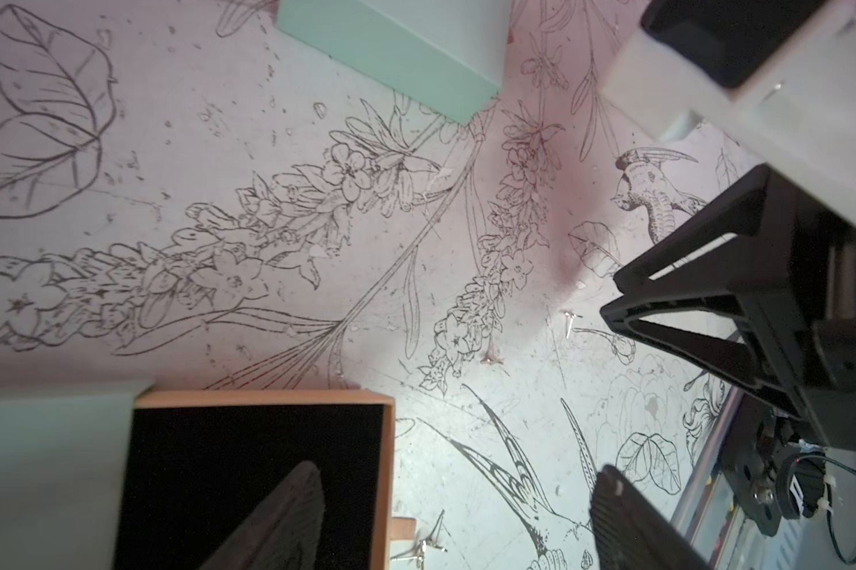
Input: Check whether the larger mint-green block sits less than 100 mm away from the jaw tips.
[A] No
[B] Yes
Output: [A]
